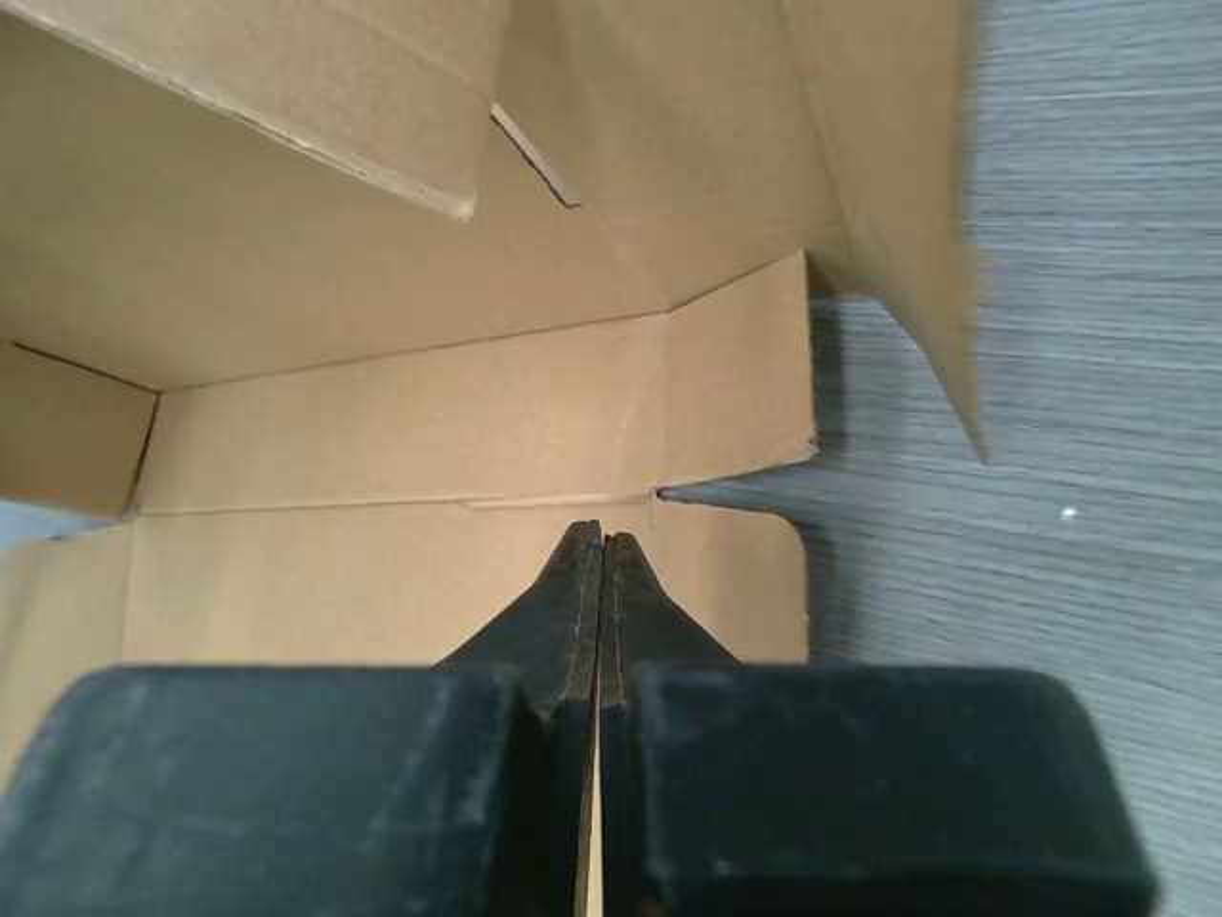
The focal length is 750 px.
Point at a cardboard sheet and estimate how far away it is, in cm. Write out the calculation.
Position in the image: (73, 425)
Edge pixels: (51, 506), (79, 368)
Size in pixels = √((79 − 51)² + (506 − 368)²) = 141 px
Actual size ≈ 6.2 cm
Depth = focal length × actual size ÷ size in pixels = 750 × 6.2 ÷ 141 = 33.0 cm
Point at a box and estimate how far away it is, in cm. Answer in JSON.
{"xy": [346, 371], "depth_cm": 30.2}
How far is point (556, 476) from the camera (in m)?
0.248
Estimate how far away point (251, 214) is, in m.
0.197
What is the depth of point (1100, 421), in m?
0.184
